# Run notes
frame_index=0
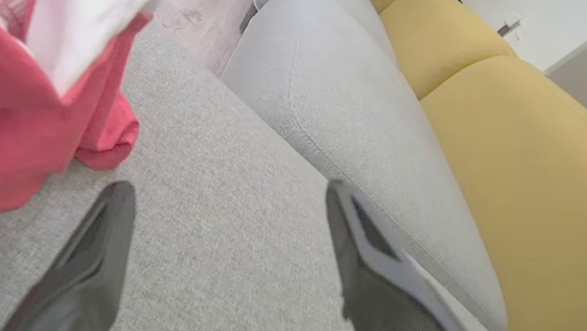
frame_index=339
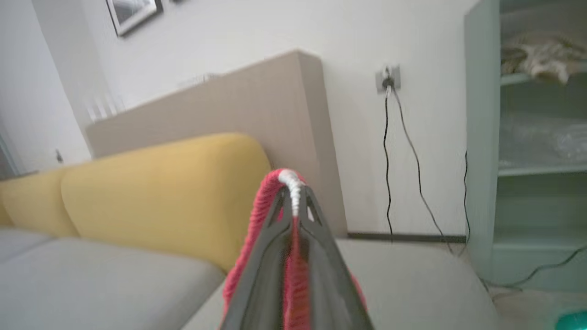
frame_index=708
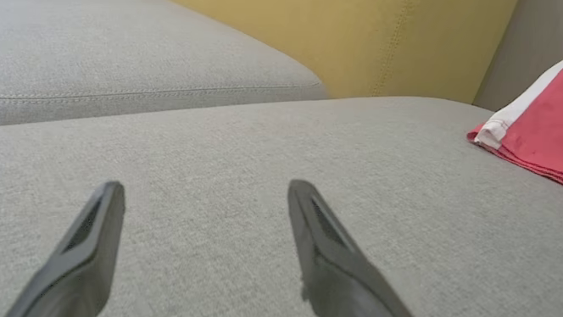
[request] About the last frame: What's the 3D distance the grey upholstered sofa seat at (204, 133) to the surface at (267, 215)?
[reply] 10.8 cm.
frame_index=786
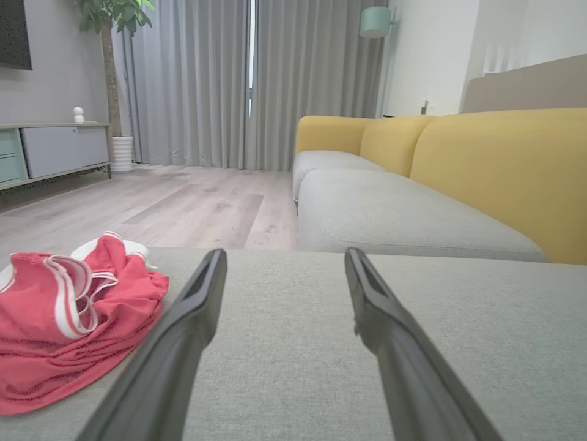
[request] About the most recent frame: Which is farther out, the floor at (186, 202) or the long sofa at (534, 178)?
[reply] The floor.
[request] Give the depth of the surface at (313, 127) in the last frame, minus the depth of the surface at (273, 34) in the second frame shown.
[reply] 188.5 cm.
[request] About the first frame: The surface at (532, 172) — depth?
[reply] 113.1 cm.
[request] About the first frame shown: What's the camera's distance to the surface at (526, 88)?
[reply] 141.5 cm.
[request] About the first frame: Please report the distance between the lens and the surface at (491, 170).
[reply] 122.7 cm.
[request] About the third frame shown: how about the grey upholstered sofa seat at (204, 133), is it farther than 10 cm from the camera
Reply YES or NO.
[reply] YES.
